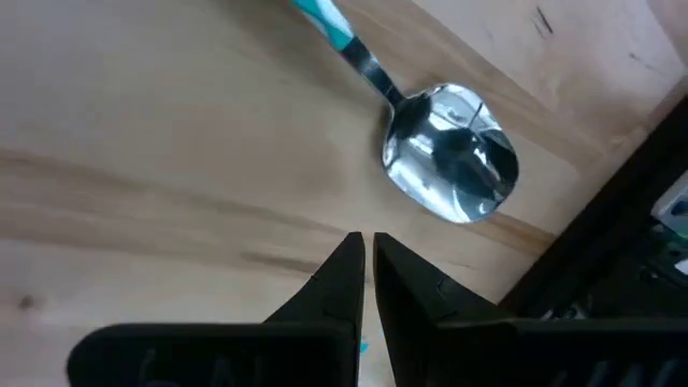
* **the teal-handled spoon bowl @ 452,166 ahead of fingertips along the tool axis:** 0.013 m
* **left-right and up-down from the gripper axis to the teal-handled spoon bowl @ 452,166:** 0.025 m to the right, 0.023 m up
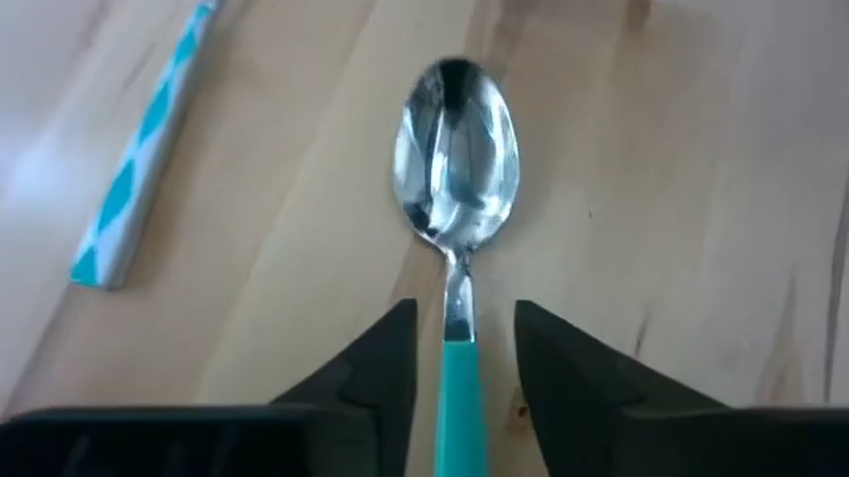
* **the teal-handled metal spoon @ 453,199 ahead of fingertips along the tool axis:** 0.024 m
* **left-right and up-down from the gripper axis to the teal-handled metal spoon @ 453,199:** 0.003 m to the left, 0.025 m up
